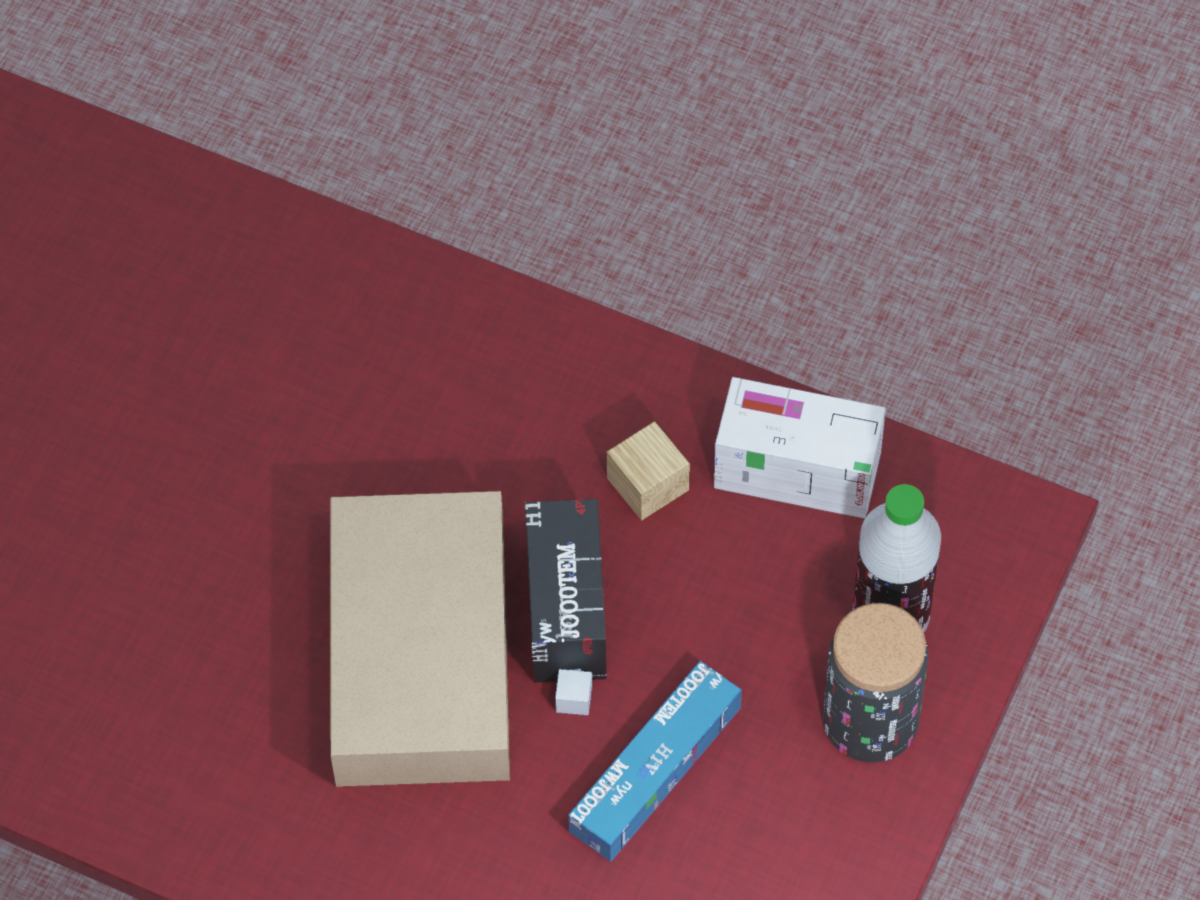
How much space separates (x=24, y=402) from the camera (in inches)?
131.95

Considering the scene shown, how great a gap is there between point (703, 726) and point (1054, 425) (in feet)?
4.271

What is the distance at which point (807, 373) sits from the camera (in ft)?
14.430

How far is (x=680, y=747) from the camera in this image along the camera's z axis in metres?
3.150

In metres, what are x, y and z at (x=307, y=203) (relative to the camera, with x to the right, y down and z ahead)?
(-0.258, -0.218, 3.445)

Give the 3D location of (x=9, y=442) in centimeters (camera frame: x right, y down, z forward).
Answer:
(-50.4, -0.6, 333.3)

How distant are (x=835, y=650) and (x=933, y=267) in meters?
1.456

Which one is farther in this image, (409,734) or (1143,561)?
(1143,561)

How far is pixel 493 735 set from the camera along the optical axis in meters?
3.128

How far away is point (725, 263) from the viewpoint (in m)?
4.469

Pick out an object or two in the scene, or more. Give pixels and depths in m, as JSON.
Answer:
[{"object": "block", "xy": [648, 470], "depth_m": 3.257}]

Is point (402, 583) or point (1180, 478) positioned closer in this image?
point (402, 583)

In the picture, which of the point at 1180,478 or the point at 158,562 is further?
the point at 1180,478

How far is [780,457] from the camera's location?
3.229 m

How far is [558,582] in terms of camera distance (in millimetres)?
3177

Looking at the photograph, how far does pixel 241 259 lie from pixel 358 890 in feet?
1.986

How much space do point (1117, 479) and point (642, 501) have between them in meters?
1.197

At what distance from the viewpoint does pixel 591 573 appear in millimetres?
3180
